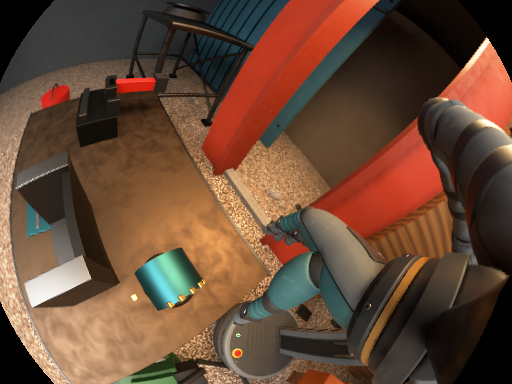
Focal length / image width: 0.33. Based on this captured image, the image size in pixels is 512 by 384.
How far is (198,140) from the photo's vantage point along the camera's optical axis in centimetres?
135.2

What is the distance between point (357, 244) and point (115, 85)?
80.4cm

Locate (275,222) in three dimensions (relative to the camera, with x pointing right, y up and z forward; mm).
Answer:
(22, -35, 188)

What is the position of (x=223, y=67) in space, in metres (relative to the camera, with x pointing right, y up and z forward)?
(-0.442, 1.694, 1.817)

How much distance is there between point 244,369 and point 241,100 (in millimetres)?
1405

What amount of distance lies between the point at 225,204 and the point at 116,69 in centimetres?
239.9

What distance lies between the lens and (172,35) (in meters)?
0.56

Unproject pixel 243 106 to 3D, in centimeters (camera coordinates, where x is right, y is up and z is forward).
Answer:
(-7.4, 50.9, 91.0)

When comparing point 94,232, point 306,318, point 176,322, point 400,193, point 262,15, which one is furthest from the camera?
point 262,15

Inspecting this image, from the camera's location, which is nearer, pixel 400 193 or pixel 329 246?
pixel 329 246

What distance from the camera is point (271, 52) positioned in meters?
0.67

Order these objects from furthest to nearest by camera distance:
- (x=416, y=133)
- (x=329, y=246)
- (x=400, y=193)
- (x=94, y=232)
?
(x=400, y=193), (x=416, y=133), (x=94, y=232), (x=329, y=246)

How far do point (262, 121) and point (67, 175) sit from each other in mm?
975

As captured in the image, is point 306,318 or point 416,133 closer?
point 416,133

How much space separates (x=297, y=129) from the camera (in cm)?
222.6

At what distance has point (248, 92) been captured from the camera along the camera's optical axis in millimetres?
853

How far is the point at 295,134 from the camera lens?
2273 millimetres

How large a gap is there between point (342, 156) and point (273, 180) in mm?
1071

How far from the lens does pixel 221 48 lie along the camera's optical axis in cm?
171.5

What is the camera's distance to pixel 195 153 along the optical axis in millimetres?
1258

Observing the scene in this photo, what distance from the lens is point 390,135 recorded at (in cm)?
143.9

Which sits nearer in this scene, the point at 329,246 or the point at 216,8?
the point at 329,246

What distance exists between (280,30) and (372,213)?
1024 millimetres
